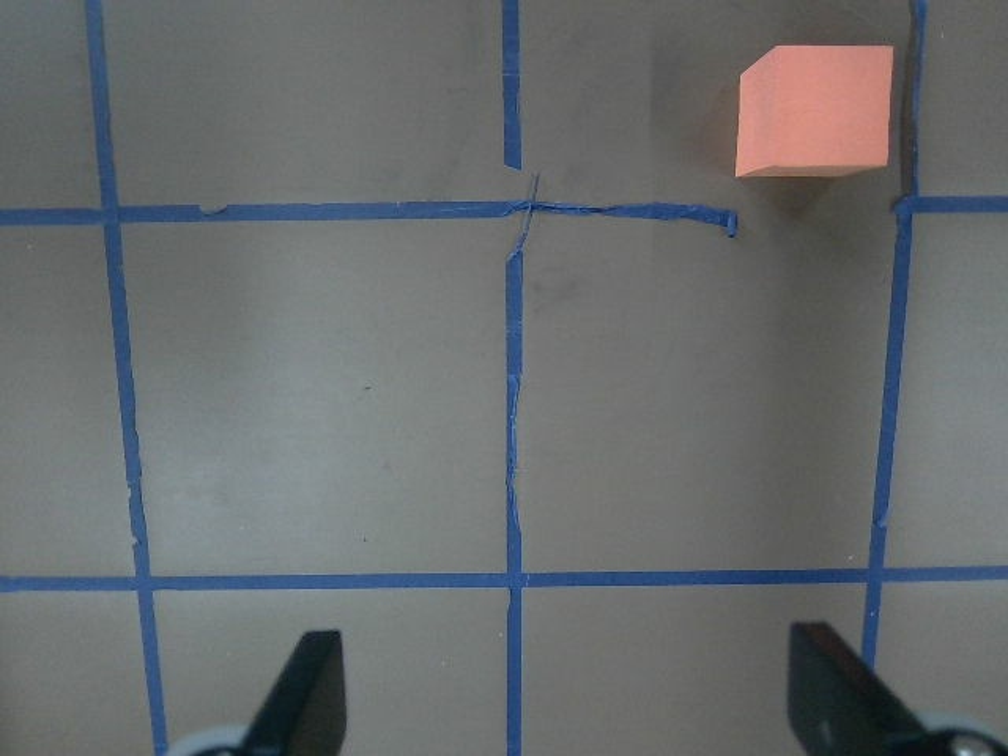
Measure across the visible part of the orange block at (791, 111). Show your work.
Physical span ≈ 8.2 cm
Edge pixels: (737, 111), (890, 111)
Apparent span = 890 - 737 = 153 px
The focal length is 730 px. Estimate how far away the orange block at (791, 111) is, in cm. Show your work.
Distance = focal length · physical span / apparent span = 730 · 8.2 / 153 = 39.1 cm
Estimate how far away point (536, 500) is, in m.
0.472
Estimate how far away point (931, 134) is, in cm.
43.5
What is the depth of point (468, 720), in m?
0.499
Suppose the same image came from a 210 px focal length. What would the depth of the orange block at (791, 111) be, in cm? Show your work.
Distance = focal length · physical span / apparent span = 210 · 8.2 / 153 = 11.3 cm
